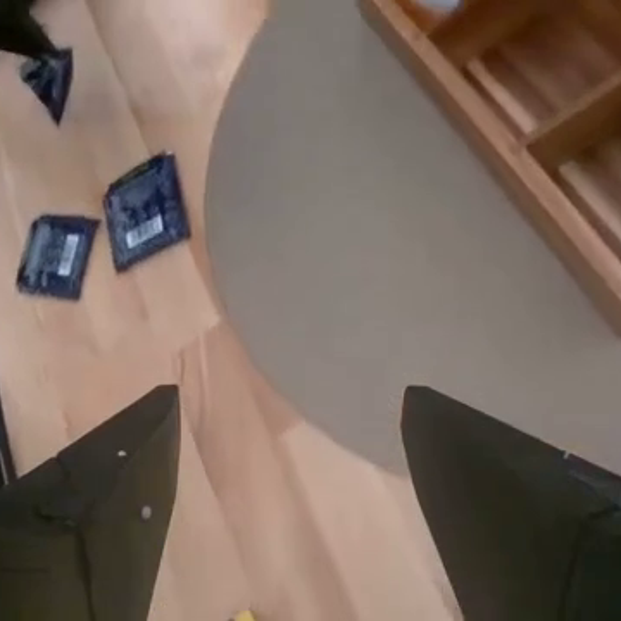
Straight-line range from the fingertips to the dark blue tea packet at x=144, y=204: 314 mm.
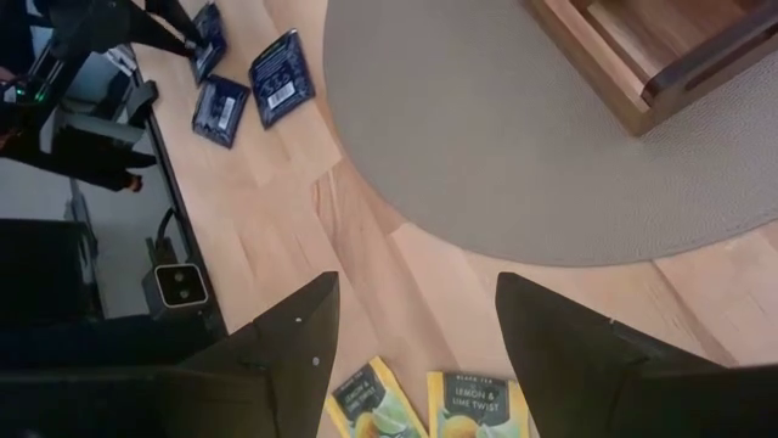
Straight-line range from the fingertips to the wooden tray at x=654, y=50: 209 mm.
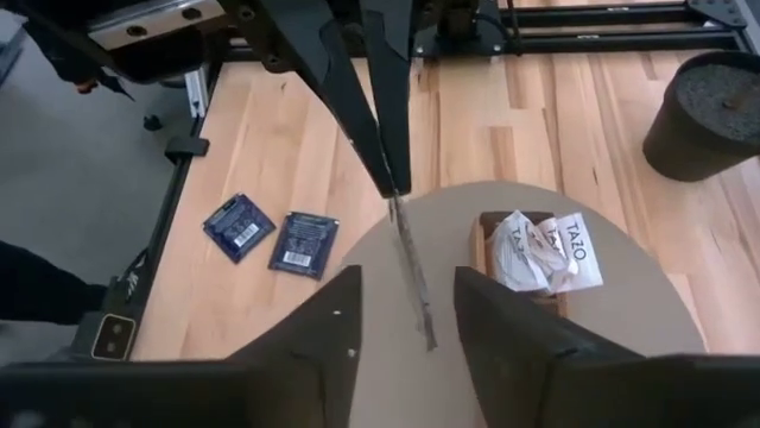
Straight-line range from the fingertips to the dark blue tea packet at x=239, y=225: 401 mm.
